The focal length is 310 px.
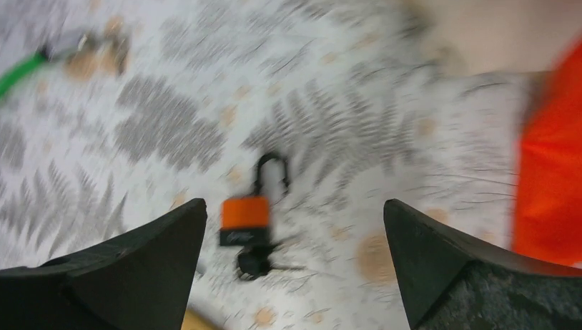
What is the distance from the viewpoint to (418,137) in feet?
0.891

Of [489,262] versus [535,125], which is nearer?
[489,262]

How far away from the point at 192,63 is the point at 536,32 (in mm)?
285

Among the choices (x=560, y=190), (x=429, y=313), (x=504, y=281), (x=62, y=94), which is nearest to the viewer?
(x=504, y=281)

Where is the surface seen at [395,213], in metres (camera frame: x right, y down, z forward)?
(0.045, 0.021, 0.133)

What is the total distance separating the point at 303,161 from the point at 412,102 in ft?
0.365

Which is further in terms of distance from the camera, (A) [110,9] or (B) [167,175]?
(A) [110,9]

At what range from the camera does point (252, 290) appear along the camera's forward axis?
283 mm

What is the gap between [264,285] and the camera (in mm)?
282

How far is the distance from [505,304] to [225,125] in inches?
10.69

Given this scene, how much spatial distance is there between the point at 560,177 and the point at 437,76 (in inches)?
5.01

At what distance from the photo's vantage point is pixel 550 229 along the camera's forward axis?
23.3cm

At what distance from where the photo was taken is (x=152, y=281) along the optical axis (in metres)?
0.096

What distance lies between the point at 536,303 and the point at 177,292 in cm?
10.9

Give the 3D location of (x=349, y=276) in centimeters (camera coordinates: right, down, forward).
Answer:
(5.2, 9.8, 27.0)

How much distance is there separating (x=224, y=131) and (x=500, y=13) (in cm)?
23.4

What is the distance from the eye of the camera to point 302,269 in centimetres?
27.7

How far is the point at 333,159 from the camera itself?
11.10 inches

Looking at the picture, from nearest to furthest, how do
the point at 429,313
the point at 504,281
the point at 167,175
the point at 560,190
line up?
the point at 504,281 < the point at 429,313 < the point at 560,190 < the point at 167,175

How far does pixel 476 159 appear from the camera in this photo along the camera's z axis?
262 mm

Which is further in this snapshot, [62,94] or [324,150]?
[62,94]

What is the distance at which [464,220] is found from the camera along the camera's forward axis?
25.9 centimetres

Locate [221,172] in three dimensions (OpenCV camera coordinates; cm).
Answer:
(-6.7, 0.7, 29.9)
